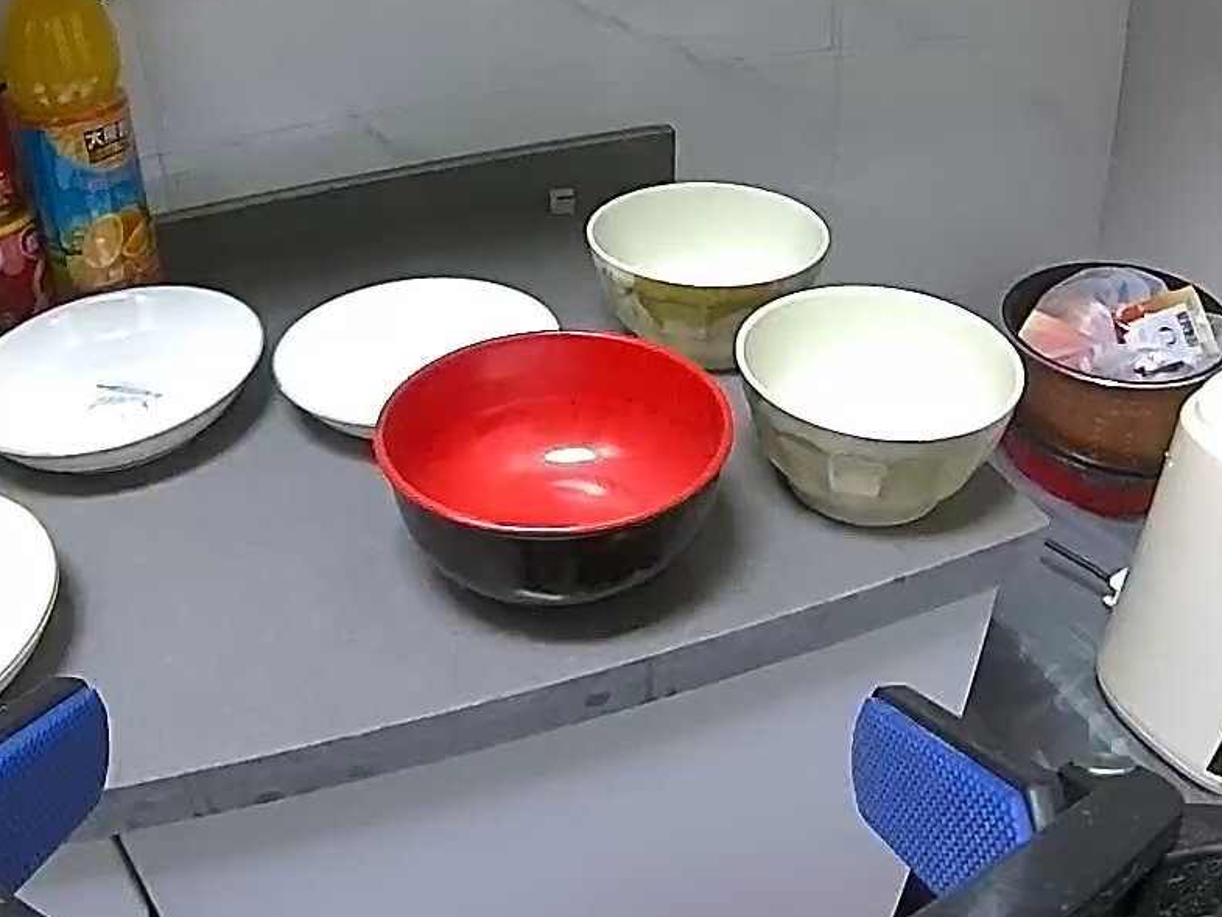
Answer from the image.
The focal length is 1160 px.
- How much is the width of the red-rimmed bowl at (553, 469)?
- 6.2 inches
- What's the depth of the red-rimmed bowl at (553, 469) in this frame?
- 22.9 inches
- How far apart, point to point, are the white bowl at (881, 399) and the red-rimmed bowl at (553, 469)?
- 7.4 inches
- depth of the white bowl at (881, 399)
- 24.0 inches
